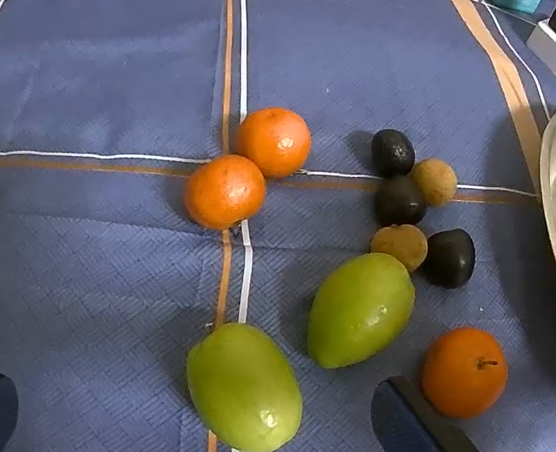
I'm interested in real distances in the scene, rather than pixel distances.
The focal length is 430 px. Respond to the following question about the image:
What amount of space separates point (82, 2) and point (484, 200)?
0.314 metres

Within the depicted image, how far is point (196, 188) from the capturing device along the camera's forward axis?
18.0 cm

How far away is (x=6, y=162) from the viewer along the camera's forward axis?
201 mm

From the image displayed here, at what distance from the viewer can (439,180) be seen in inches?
8.28

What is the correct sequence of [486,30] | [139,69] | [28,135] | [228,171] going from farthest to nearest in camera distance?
[486,30]
[139,69]
[28,135]
[228,171]

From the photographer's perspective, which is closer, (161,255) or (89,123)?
(161,255)

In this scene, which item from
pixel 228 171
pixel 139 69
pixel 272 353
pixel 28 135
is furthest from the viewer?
pixel 139 69

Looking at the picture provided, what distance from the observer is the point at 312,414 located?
0.169m

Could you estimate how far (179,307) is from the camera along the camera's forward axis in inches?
7.12

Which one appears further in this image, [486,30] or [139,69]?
[486,30]

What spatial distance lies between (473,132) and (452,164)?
0.121 ft

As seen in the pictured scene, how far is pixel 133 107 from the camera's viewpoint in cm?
22.8

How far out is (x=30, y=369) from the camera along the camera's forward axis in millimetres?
157

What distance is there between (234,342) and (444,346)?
0.092m

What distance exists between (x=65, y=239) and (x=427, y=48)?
0.910 ft

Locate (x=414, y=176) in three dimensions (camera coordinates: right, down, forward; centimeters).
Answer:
(7.2, -2.6, 21.7)

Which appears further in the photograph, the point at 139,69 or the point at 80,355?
the point at 139,69

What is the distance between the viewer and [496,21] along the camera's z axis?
13.29 inches

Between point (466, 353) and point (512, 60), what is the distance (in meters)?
0.265

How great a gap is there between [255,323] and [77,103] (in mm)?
164

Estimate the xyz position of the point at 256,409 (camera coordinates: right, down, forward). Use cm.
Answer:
(-0.6, 6.3, 13.7)

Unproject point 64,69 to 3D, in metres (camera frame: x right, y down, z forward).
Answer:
(-0.133, -0.105, 0.237)

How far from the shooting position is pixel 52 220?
19.0 cm
